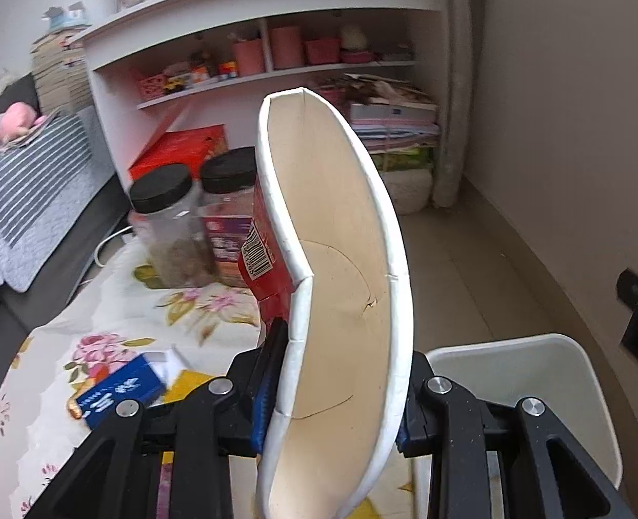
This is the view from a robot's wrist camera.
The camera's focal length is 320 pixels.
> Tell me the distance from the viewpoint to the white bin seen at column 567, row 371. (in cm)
around 28 cm
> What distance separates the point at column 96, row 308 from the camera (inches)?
around 17 in
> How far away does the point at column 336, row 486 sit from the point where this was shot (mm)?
around 80 mm
